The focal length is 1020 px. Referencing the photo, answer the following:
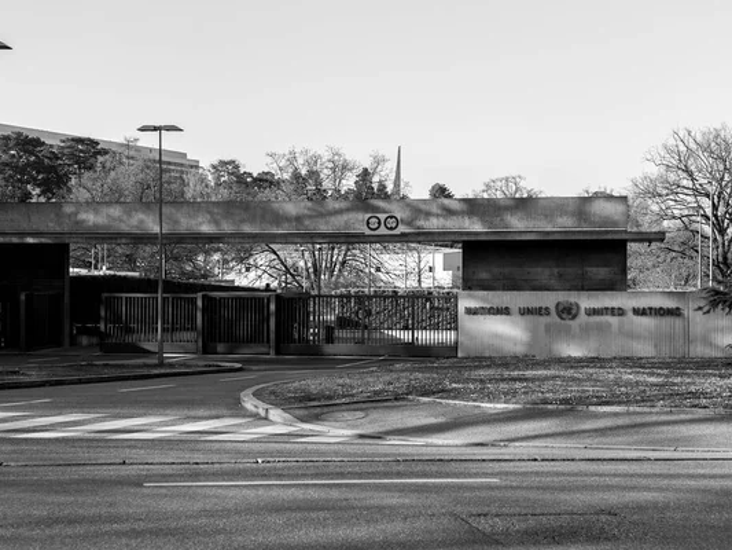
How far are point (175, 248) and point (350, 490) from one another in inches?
2553

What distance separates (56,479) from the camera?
1089 cm

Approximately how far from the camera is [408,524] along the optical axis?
8.30 meters

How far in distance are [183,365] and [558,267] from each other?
13702 millimetres

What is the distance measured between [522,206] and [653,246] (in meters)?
28.9

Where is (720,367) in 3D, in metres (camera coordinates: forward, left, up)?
(24.52, -8.54, -2.24)

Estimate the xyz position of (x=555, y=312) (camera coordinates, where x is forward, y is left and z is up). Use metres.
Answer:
(34.76, -6.46, -1.29)

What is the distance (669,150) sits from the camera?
58692 mm

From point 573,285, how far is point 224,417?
21393 millimetres

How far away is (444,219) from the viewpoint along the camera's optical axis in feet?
120

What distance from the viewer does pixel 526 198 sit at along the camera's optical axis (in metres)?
36.3

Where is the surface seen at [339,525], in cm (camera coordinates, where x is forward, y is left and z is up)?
(823, 21, -202)

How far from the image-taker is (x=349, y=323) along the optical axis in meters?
38.4

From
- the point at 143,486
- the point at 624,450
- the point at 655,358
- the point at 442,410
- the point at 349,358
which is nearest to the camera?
the point at 143,486

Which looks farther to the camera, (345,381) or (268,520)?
(345,381)

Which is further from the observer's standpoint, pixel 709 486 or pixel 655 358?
pixel 655 358

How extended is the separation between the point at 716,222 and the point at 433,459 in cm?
4997

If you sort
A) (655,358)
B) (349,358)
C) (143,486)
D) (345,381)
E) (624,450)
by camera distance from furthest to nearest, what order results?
1. (349,358)
2. (655,358)
3. (345,381)
4. (624,450)
5. (143,486)

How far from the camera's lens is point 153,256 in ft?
253

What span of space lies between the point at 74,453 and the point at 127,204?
26812mm

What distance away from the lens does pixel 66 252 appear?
41.9 metres

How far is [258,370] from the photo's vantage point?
31.7m
